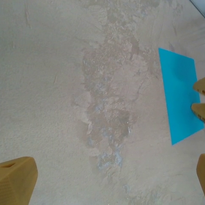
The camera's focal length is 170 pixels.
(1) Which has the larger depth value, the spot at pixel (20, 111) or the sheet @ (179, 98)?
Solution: The sheet @ (179, 98)
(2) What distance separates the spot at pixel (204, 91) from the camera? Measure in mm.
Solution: Approx. 310 mm
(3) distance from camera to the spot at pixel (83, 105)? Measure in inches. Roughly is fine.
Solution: Approx. 8 in
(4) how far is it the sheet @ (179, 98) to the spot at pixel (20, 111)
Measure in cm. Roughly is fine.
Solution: Approx. 33 cm
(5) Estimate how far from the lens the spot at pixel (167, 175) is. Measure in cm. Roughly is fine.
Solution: Approx. 29 cm
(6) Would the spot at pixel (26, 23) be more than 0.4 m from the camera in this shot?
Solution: No
